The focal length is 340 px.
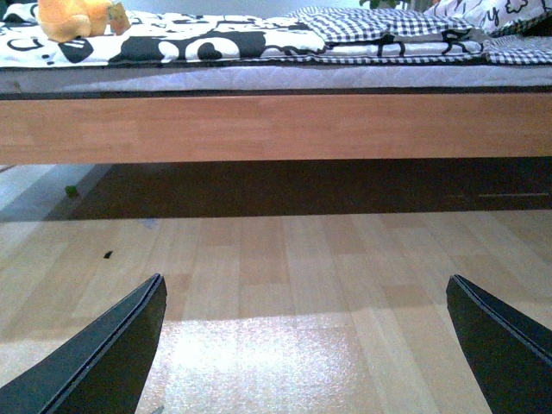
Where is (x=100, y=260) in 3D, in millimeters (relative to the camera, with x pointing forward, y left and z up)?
(940, 485, -137)

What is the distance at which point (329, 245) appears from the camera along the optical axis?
3.296ft

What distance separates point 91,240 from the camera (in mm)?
1016

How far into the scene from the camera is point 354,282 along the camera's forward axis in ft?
2.88

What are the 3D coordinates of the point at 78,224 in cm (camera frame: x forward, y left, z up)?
(108.7, 63.0, -4.6)

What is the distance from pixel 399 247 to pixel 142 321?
99.1 cm

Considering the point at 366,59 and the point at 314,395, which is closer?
the point at 314,395

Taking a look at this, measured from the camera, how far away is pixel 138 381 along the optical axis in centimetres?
8.6

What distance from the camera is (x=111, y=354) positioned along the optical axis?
73mm

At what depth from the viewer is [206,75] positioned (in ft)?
2.68

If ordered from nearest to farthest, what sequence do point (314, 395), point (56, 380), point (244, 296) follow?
point (56, 380), point (314, 395), point (244, 296)

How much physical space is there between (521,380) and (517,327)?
11 mm

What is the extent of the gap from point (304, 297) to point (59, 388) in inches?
31.64

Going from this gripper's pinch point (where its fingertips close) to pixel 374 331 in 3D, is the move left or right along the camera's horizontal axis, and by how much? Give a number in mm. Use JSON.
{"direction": "right", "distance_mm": 205}

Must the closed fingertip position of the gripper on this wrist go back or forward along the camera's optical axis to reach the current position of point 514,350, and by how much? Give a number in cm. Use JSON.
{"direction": "back", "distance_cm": 2.4}

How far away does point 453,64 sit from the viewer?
85.0 cm

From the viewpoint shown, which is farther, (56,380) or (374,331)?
(374,331)

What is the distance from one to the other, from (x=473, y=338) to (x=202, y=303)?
78.6cm

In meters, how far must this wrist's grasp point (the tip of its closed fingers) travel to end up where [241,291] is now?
0.78

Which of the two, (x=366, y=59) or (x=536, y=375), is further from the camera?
(x=366, y=59)

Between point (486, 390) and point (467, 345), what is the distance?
11 millimetres

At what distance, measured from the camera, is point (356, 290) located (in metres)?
0.85

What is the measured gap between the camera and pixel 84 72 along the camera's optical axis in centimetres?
80.2

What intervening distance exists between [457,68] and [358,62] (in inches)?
9.70

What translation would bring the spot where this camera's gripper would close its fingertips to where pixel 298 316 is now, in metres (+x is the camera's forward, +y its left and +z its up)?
(0.685, -0.044, -0.220)

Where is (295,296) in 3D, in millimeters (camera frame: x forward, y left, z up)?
(840, -47, -211)

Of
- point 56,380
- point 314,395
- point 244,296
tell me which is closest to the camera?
point 56,380
